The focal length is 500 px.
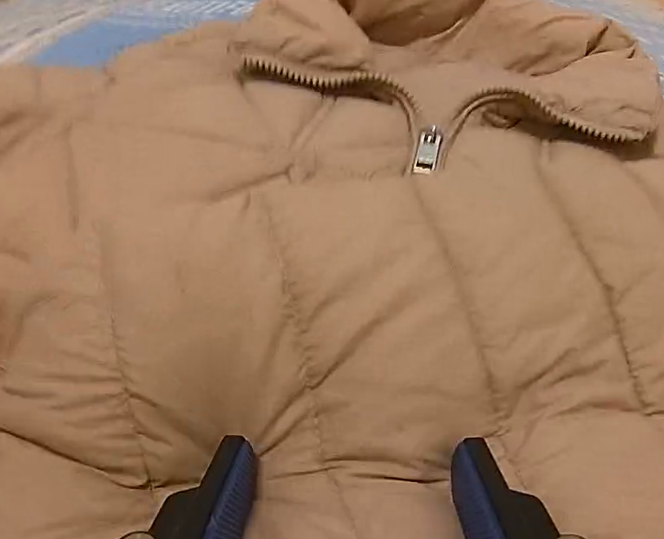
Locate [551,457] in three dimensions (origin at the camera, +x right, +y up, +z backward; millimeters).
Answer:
(53, -44, -106)

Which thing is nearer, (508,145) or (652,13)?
(508,145)

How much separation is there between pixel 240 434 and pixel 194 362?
0.020m

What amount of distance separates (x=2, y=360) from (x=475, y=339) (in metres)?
0.128

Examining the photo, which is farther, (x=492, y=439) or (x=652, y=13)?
(x=652, y=13)

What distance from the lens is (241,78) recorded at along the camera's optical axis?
249mm

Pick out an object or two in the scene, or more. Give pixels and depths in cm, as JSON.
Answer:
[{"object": "jacket", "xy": [362, 330], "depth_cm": 12.2}]

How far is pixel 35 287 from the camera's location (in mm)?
127

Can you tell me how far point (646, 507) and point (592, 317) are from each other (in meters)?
0.057

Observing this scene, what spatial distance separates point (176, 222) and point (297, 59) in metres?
0.138

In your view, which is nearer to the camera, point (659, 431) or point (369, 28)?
point (659, 431)

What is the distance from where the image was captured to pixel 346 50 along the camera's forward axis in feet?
0.806

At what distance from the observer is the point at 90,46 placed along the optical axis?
38.1cm

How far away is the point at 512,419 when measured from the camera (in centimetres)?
11.3

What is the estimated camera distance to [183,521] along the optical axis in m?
0.077

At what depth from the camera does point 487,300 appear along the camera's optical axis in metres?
0.128

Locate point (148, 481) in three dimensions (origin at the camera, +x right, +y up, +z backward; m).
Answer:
(-0.042, -0.047, -0.101)

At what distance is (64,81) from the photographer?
0.236m
